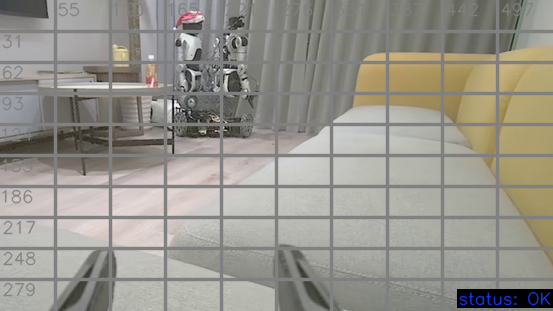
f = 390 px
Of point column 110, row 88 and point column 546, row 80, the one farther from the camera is point column 110, row 88.
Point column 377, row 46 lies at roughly 3.65 m from the camera.
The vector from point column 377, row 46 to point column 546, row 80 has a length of 2.67 m.
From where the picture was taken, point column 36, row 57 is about 2.67 m away.
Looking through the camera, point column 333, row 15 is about 3.71 m away.
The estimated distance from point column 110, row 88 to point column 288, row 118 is 2.09 m.
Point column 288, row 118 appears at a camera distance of 3.93 m.
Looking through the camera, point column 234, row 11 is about 3.92 m away.
